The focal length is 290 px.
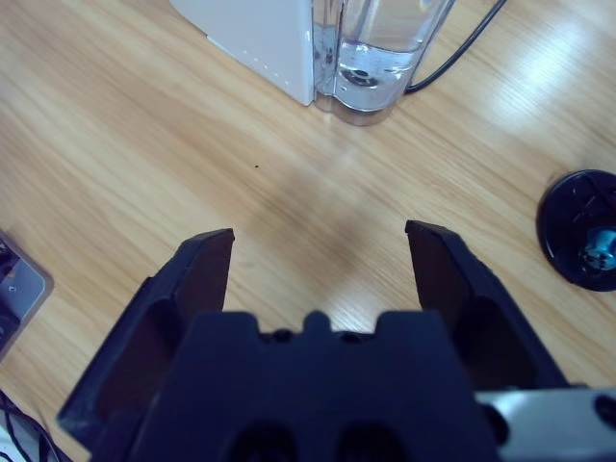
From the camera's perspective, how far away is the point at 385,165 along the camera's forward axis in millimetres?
266

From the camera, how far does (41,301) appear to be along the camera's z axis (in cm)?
25.1

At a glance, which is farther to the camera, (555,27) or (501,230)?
(555,27)

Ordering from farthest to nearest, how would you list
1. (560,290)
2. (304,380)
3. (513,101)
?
(513,101)
(560,290)
(304,380)

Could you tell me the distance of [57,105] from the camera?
27.5 centimetres

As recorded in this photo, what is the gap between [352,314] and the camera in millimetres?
251

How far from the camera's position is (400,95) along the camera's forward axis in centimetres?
25.6

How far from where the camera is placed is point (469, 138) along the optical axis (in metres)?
0.268

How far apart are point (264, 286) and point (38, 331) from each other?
208mm

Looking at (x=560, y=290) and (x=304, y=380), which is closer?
(x=304, y=380)

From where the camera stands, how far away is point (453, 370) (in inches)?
1.90

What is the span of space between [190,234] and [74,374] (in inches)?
6.25

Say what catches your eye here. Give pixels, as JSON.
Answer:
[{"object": "water tank", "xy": [374, 47]}]

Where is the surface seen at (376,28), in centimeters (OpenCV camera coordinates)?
(3.6, -12.9, 16.9)

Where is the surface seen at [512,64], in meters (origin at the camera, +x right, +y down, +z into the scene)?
(0.193, -0.177, 0.276)

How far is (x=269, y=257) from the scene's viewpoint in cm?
25.7

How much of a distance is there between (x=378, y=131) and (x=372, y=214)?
80mm

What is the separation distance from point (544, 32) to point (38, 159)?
1.702 feet
